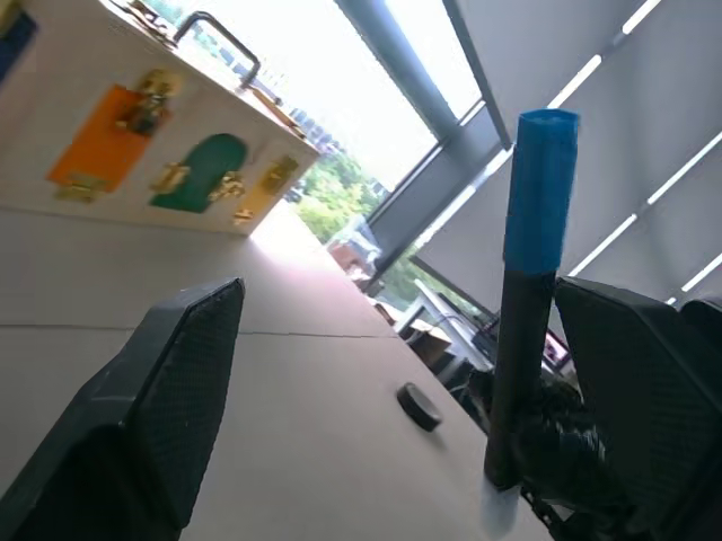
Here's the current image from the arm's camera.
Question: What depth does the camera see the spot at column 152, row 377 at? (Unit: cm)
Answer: 6 cm.

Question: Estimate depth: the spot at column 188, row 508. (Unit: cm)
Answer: 7 cm.

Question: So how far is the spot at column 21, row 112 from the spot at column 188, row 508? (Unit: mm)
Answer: 258 mm.

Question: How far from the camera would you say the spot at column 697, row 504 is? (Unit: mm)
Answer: 62 mm.

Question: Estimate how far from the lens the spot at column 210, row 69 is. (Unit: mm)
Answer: 336 mm.

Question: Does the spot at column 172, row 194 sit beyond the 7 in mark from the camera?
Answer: Yes.

